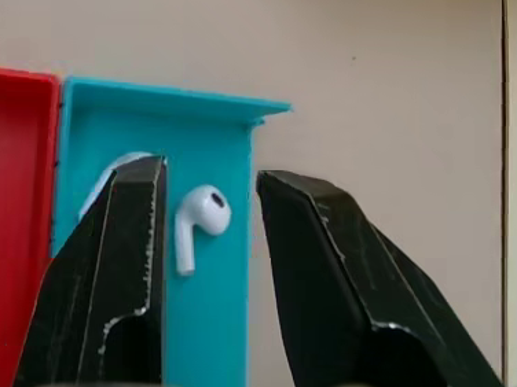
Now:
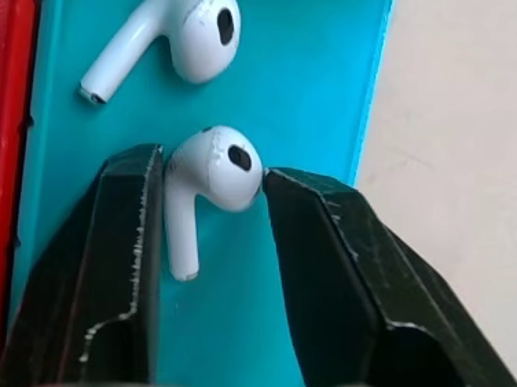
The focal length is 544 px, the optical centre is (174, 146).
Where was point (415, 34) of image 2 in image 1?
hidden
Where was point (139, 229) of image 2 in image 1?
on the gripper
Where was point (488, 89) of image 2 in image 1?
hidden
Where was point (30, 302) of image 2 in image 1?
on the gripper
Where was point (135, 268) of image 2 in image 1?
on the gripper
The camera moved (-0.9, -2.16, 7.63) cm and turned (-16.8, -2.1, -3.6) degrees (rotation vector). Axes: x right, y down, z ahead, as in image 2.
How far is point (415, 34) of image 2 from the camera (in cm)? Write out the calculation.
Same point in image 1: hidden, so can't triangulate
Depth by eye ≈ 12.0 cm
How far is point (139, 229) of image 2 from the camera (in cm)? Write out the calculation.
Same point in image 1: it moves with the camera, so can't triangulate
Depth by eye ≈ 6.9 cm
